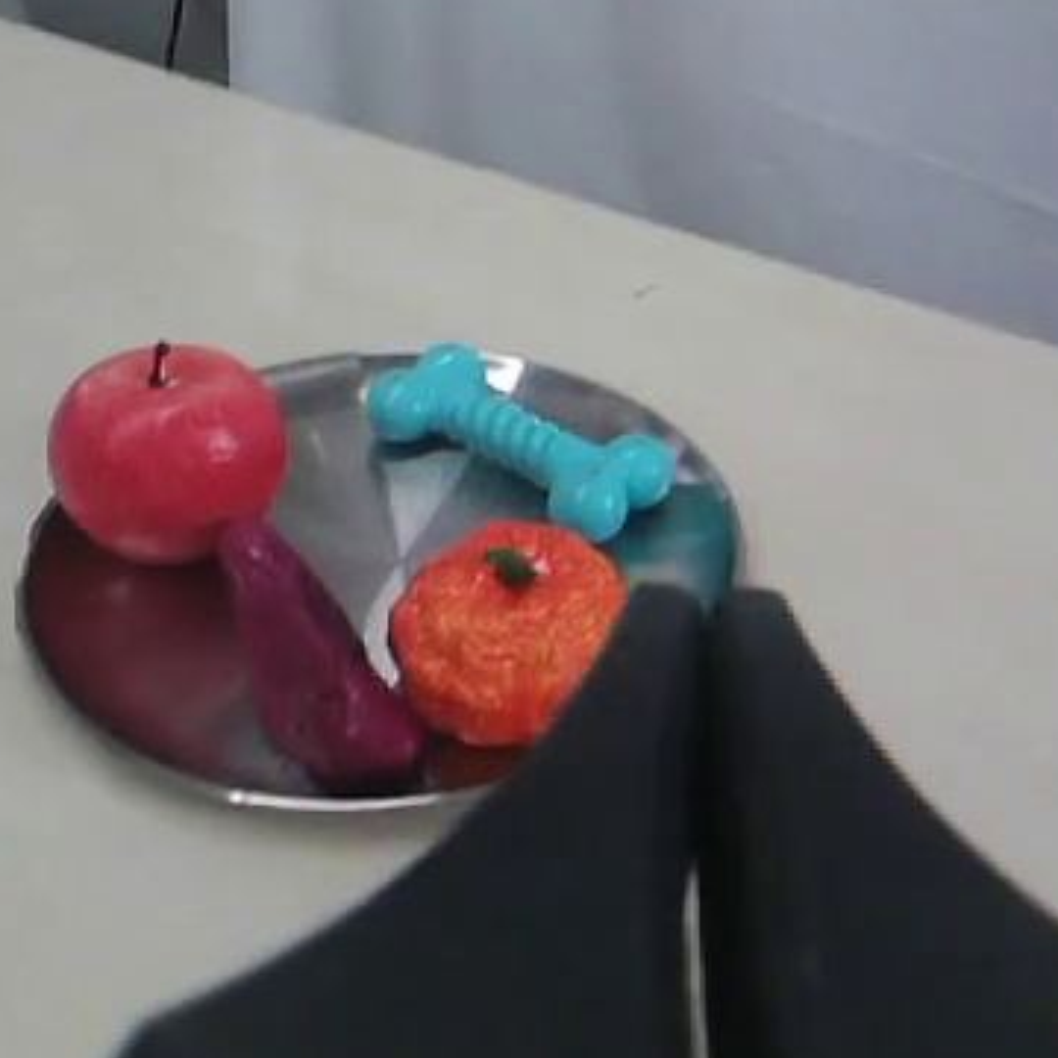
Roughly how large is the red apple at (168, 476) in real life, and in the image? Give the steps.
True size: about 8.0 cm
Opposite edges: (168, 345), (168, 562)
Apparent size = 562 - 345 = 217 px
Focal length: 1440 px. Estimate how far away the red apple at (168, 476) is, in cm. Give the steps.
Distance = focal length * true size / apparent size = 1440 * 8.0 / 217 = 53.1 cm
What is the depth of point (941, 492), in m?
0.618
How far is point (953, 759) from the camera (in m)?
0.487
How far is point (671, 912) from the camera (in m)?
0.071
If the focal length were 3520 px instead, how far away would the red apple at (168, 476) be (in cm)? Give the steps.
Distance = focal length * true size / apparent size = 3520 * 8.0 / 217 = 129.8 cm
